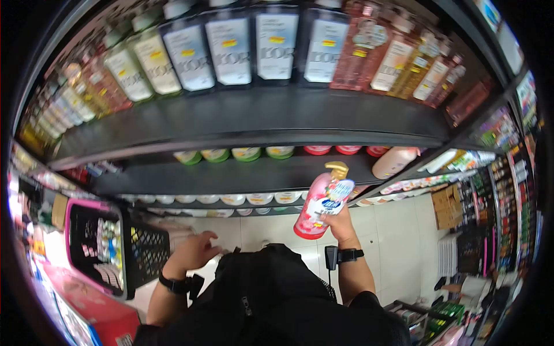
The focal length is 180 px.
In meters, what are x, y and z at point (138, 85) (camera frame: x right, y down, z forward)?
(-0.282, -0.172, 0.244)

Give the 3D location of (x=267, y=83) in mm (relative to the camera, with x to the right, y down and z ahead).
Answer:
(-20, -166, 315)

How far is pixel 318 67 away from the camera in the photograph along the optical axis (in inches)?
10.85

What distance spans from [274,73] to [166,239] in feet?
3.013

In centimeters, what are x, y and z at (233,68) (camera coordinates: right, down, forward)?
(-7.6, -17.4, 26.3)

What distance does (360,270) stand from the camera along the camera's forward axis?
37.2 cm

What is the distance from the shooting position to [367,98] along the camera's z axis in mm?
336

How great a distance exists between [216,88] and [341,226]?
0.432 metres

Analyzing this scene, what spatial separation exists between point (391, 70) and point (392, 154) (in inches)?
12.23

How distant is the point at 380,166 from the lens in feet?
1.856

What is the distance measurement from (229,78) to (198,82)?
59mm

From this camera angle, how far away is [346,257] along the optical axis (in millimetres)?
403

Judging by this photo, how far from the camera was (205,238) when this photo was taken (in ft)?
1.233

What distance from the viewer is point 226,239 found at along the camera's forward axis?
121.0cm

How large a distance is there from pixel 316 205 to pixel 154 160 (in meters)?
0.599

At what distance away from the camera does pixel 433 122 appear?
1.159 ft

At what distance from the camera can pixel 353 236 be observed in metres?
0.425
